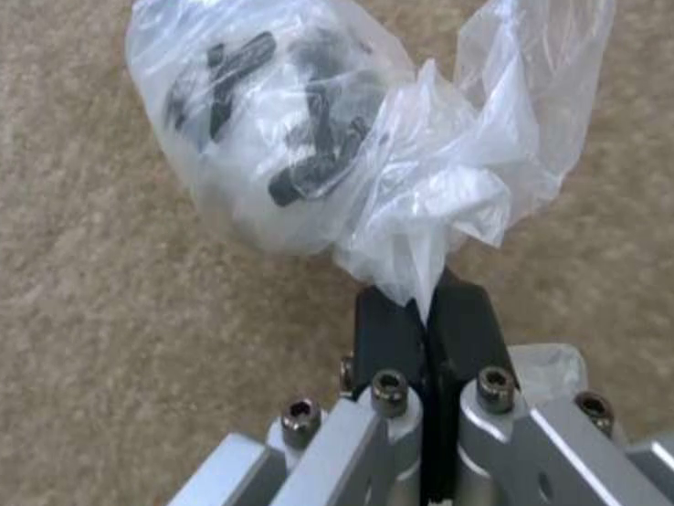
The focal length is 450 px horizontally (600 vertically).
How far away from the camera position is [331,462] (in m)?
0.07

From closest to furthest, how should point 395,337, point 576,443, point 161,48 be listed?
point 576,443 → point 395,337 → point 161,48

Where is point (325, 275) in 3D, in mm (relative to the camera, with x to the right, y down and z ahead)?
(-4, 6, 158)

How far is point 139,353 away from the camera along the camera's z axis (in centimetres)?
15.7

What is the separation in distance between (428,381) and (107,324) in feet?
0.39

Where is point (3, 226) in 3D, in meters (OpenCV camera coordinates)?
(-0.131, -0.008, 0.184)

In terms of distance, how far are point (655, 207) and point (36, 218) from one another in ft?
0.77

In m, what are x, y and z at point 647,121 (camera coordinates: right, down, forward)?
(0.120, -0.038, 0.161)

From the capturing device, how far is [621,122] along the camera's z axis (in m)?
0.16

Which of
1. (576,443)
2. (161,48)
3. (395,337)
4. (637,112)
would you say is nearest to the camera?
(576,443)

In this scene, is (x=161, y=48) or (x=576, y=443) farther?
(x=161, y=48)

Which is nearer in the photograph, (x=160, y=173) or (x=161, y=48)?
(x=161, y=48)

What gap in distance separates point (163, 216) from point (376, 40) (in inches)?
3.82

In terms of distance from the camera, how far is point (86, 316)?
0.17 m

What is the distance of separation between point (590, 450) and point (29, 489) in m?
0.16

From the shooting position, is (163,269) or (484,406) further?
(163,269)

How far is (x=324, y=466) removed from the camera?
7.1 centimetres

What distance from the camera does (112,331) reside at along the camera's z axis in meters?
0.16

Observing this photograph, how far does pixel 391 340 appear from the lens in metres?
0.11

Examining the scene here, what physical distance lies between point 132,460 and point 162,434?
1.1cm

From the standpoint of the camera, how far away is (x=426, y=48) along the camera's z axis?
0.19 meters

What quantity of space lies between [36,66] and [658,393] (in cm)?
26.9

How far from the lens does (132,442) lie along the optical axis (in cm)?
14.7
